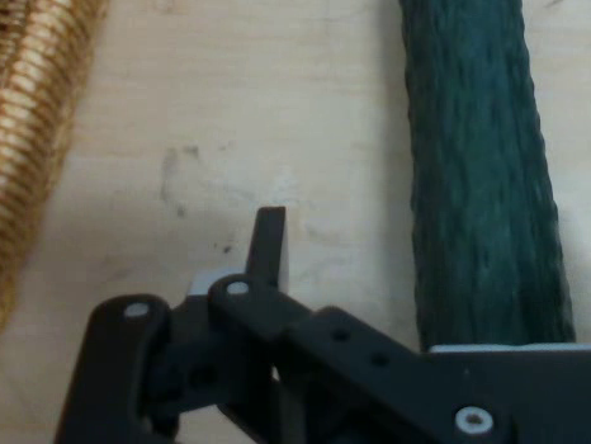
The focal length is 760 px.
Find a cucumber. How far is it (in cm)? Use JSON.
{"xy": [476, 102], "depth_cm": 20.9}
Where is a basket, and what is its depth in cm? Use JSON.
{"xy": [32, 116], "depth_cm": 16.2}
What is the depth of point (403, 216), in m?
0.23
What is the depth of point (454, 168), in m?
0.20
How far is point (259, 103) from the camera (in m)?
0.24
